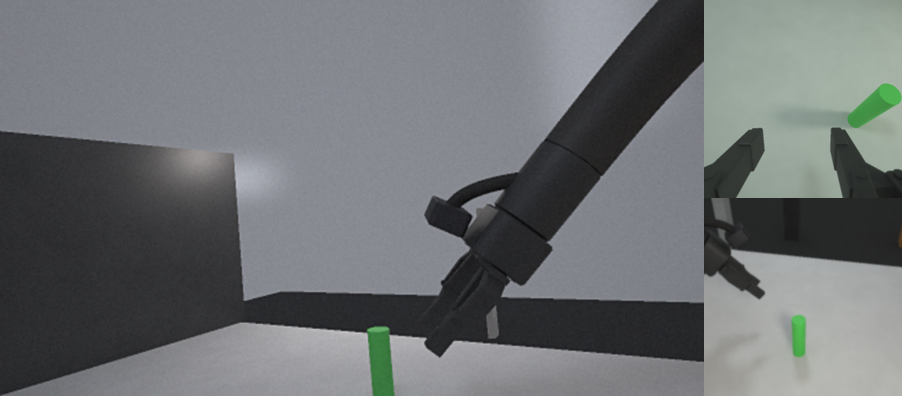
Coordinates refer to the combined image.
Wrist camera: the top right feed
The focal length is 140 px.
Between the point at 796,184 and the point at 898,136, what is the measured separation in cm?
17.1

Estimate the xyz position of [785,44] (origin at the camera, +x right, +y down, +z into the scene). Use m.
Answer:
(-0.033, -0.106, 0.279)

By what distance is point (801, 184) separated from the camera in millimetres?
176

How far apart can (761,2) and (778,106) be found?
26.7 centimetres

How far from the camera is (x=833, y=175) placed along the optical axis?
183 millimetres

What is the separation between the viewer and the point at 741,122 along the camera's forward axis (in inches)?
8.01

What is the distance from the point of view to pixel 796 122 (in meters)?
0.210

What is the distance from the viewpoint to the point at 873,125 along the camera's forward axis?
8.65 inches

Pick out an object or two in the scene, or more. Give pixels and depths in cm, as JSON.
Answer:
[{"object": "cylinder", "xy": [875, 105], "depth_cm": 15.1}]

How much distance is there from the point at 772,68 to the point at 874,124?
196mm

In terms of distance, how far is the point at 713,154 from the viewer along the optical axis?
183mm

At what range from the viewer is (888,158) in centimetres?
19.8

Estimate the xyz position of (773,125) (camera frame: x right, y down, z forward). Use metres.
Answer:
(-0.041, 0.037, 0.206)

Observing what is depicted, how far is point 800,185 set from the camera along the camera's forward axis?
0.574 ft
